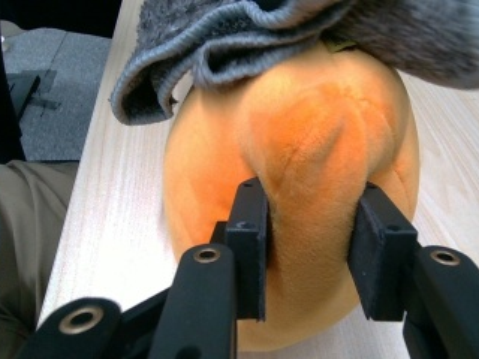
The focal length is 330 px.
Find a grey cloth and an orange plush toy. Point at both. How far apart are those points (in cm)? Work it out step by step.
Grey cloth: at (222, 39), depth: about 8.8 cm
Orange plush toy: at (307, 127), depth: about 8.0 cm
Offset across the image: about 3.4 cm
Depth offset = 8.8 - 8.0 = 0.8 cm
Total distance = sqrt(offset across the image^2 + depth offset^2) = sqrt(3.4^2 + 0.8^2) = 3.5 cm
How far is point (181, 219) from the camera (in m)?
0.119
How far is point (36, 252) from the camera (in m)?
0.253
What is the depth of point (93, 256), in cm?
17.1
